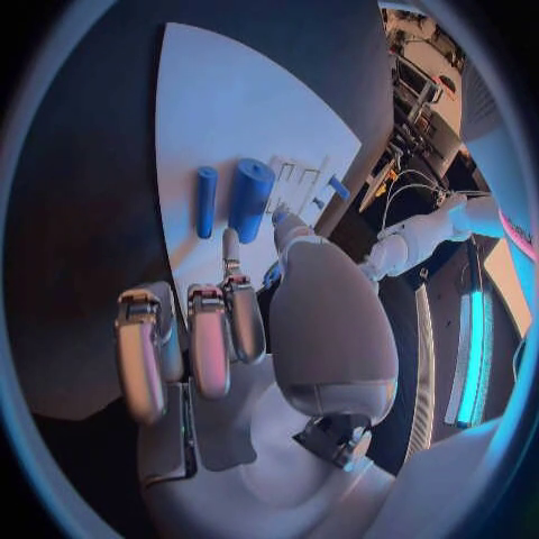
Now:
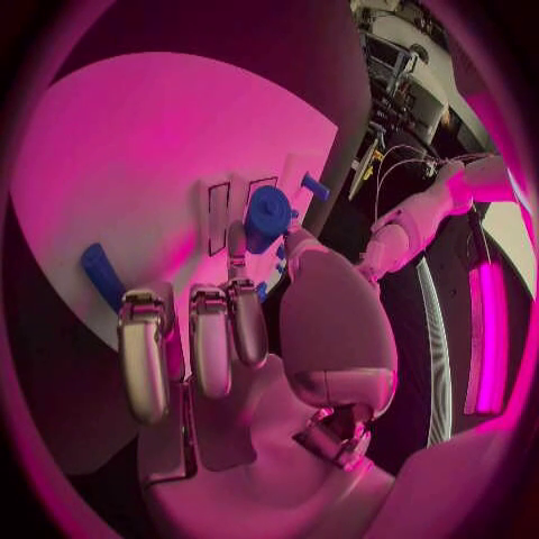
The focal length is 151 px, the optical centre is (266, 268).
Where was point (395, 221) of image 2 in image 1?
[399, 233]
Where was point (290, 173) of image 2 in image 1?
[322, 171]
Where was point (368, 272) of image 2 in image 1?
[370, 271]
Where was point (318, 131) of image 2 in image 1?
[347, 144]
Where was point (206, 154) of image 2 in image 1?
[282, 140]
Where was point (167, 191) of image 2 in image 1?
[257, 154]
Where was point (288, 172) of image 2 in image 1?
[321, 170]
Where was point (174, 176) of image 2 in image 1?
[263, 146]
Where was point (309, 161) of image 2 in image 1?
[336, 165]
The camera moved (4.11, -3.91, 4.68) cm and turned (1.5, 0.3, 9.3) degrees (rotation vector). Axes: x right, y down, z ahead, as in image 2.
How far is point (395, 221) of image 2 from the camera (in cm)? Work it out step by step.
Match in image 1: (399, 233)
Lens distortion: too large to triangulate
Depth by eye ≈ 27.2 cm
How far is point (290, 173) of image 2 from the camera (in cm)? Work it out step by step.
Match in image 1: (322, 171)
Lens distortion: too large to triangulate
Depth by eye ≈ 18.5 cm
